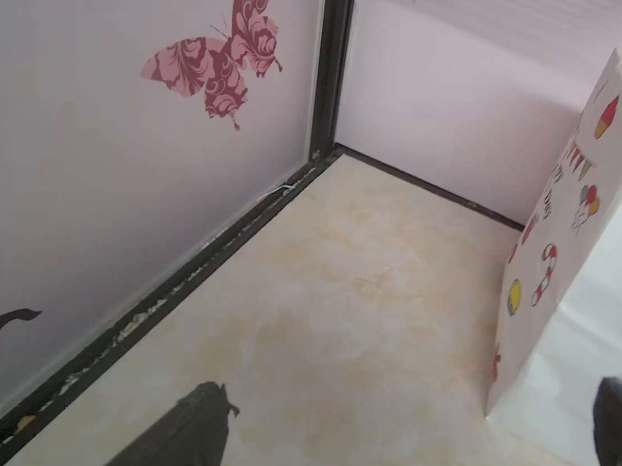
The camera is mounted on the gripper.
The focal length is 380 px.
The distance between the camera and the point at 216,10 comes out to 366 mm.
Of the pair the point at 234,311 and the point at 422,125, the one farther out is the point at 422,125.
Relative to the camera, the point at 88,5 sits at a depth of 283 mm.
